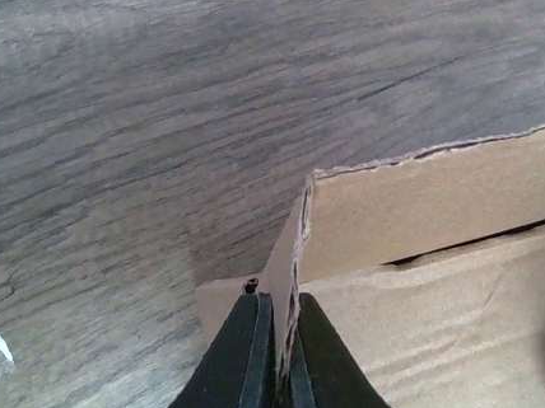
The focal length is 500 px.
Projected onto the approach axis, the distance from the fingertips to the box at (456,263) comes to 34 mm.
